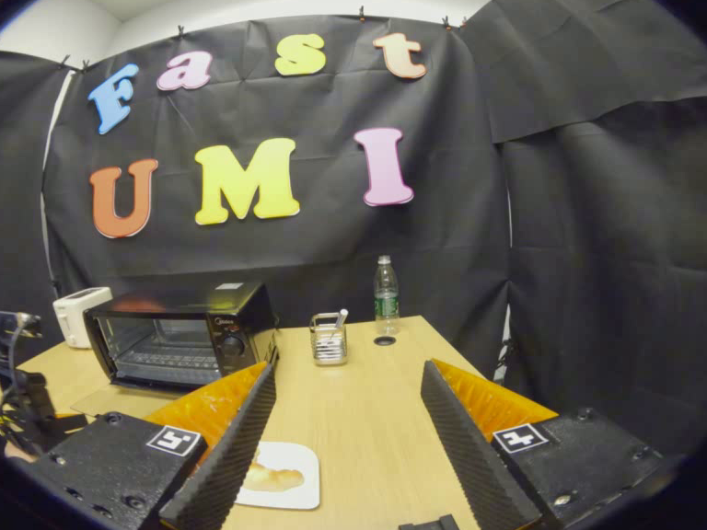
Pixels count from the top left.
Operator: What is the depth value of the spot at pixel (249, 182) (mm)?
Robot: 903 mm.
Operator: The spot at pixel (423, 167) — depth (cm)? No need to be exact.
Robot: 95 cm.
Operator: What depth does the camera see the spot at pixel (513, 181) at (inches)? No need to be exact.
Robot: 34 in.
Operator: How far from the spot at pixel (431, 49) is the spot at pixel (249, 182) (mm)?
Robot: 1025 mm.
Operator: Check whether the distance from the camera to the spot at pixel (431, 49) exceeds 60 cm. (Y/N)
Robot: Y.
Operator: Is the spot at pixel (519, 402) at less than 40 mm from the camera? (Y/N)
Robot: N.
